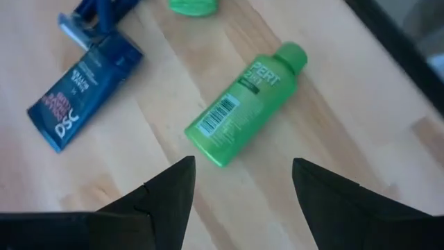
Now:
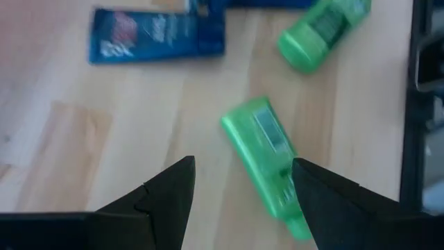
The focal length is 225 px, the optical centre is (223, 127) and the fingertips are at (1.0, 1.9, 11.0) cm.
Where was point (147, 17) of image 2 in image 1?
[64, 81]
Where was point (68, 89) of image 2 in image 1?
[61, 183]
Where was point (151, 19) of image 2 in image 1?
[68, 78]
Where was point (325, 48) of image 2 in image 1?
out of view
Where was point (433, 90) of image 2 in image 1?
out of view
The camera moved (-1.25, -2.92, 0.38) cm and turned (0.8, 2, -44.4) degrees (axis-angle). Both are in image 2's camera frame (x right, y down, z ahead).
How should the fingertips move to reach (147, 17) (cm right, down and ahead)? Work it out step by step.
Match in image 1: (64, 81)
Lens distortion: small
Corrected for the turn = (64, 81) rotated by (-0.8, -2, 44.4) degrees = (132, -19)
Shift in y = -19 - 17 = -36 px
Pixels from centre = -19 - 127 = -146 px
Depth = (focal length × move down - pixels from centre × move ahead) / shift = (225 × (-2.92) - (-146) × 0.38) / (-36) = (-657 - (-55.48)) / (-36) = -601.52 / (-36) = 16.7 cm
Right of the camera = (x - centre x) × depth / focal length = (147 - 223) × 16.7 / 225 = -5.6 cm
Down from the camera = (y - centre y) × depth / focal length = (17 - 127) × 16.7 / 225 = -8.2 cm
From the fingertips = (right, down, depth) - fingertips = (-5.6, -8.2, 16.7) - (1.0, 1.9, 11.0) = (-6.6, -10.1, 5.7) cm
Between the fingers? no
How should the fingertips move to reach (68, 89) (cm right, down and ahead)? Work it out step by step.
Match in image 1: (61, 183)
Lens distortion: small
Corrected for the turn = (61, 183) rotated by (-0.8, -2, 44.4) degrees = (56, 52)
Shift in y = 52 - 89 = -37 px
Pixels from centre = 52 - 127 = -75 px
Depth = (focal length × move down - pixels from centre × move ahead) / shift = (225 × (-2.92) - (-75) × 0.38) / (-37) = (-657 - (-28.5)) / (-37) = -628.5 / (-37) = 17.0 cm
Right of the camera ≈ -11.9 cm
Down from the camera ≈ -2.8 cm
From the fingertips = (right, down, depth) - fingertips = (-11.9, -2.8, 17.0) - (1.0, 1.9, 11.0) = (-12.9, -4.7, 6.0) cm
Between the fingers? no
